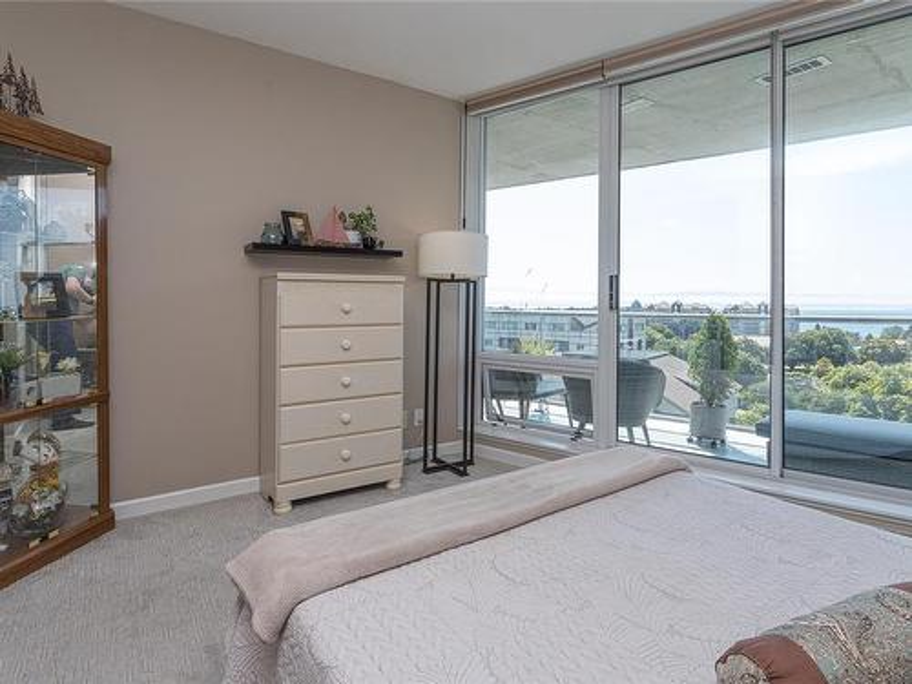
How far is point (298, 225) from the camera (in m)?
3.209
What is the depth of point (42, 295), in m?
2.389
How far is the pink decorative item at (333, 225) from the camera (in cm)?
329.4
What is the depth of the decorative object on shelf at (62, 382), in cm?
244.1
